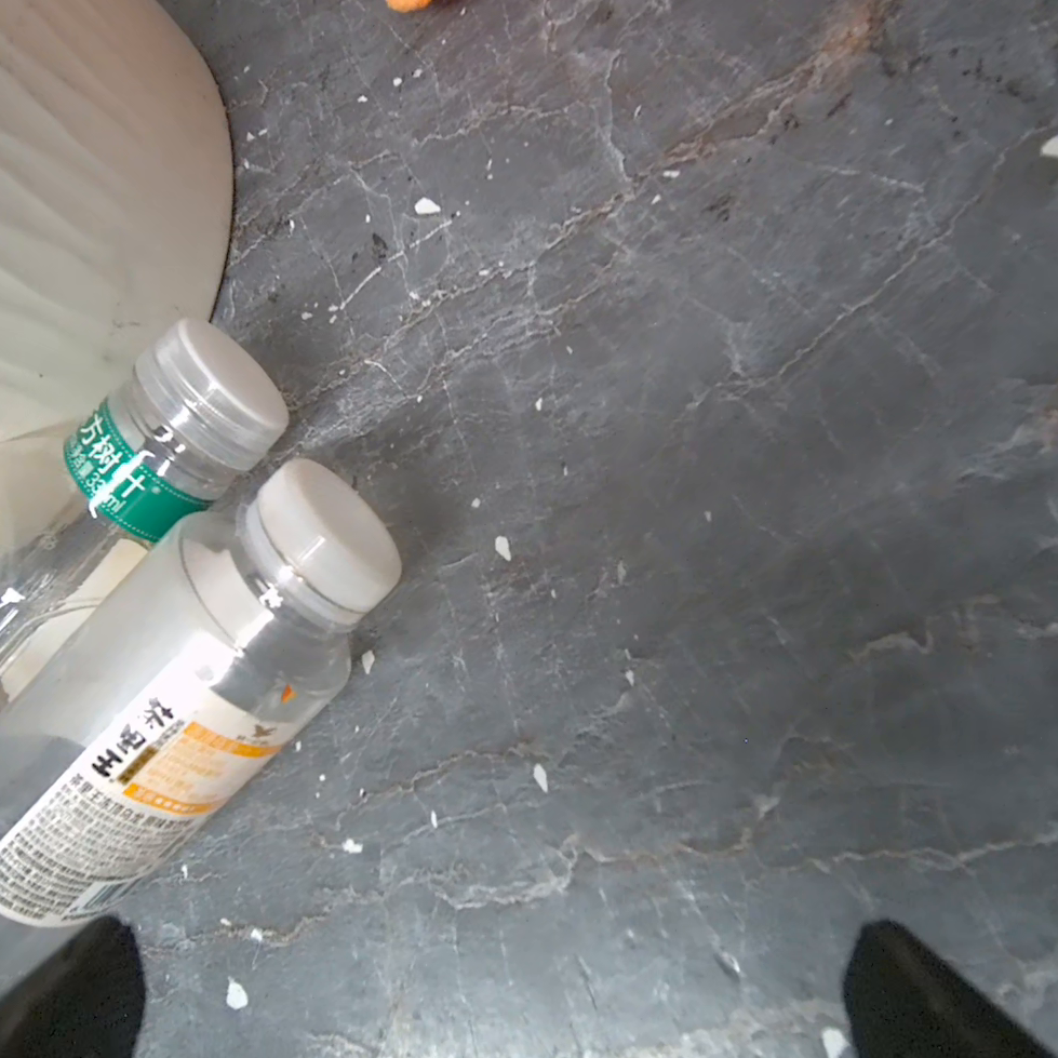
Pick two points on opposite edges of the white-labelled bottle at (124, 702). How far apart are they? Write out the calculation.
True span ≈ 5.4 cm
Edges: (65, 644), (225, 801)
Span in pixels = √((225 - 65)² + (801 - 644)²) = 224 px
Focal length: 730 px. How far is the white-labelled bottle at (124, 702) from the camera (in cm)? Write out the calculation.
Depth = focal length · true span / span in pixels = 730 · 5.4 / 224 = 17.6 cm
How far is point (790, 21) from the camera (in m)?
0.19
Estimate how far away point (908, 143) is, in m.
0.17
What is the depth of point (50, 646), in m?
0.20
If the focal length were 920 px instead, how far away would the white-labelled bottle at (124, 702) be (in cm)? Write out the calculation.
Depth = focal length · true span / span in pixels = 920 · 5.4 / 224 = 22.2 cm
